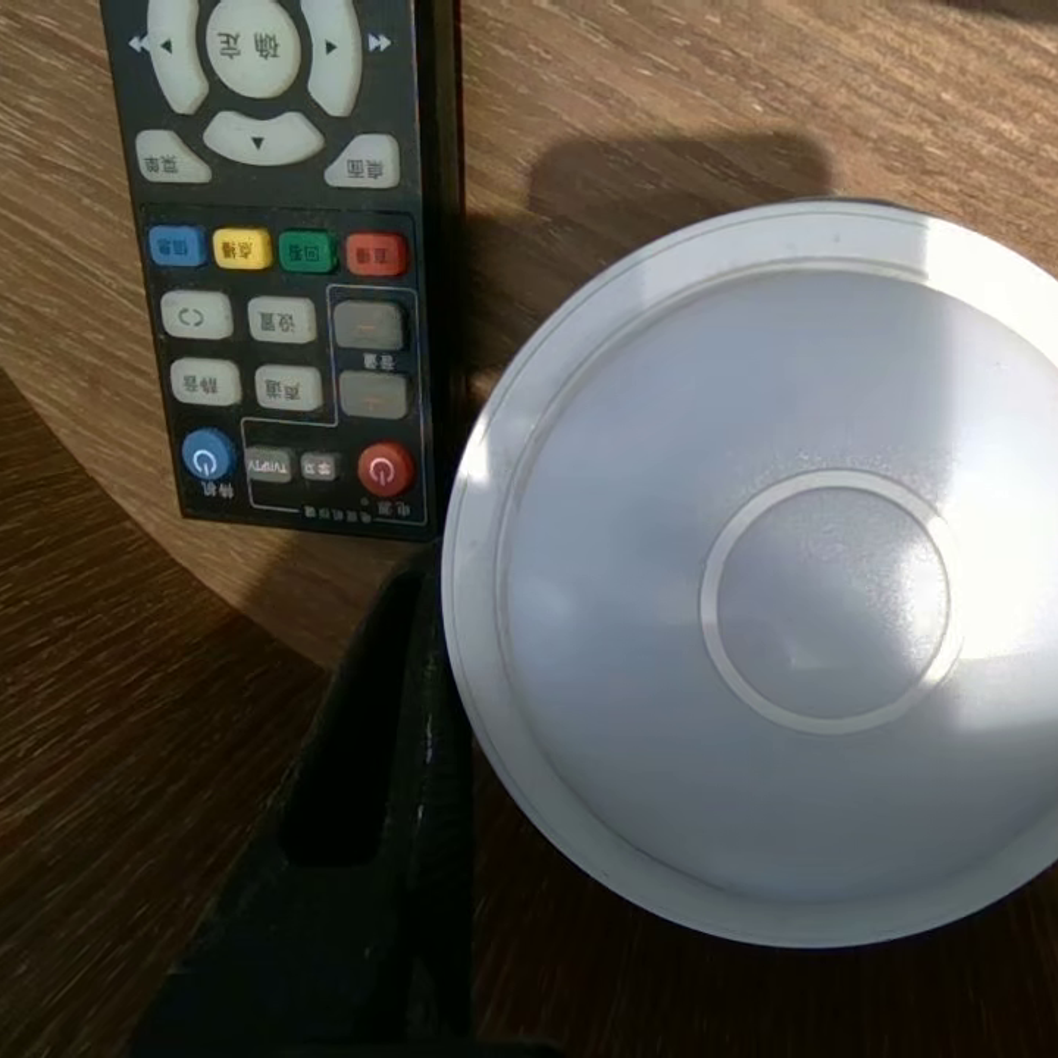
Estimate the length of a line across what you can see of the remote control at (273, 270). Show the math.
Real size ≈ 4.7 cm
Endpoints: (143, 270), (448, 270)
Size in the image = 448 - 143 = 305 px
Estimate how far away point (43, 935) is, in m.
0.116
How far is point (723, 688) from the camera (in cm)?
8.7
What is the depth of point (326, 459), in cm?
15.0
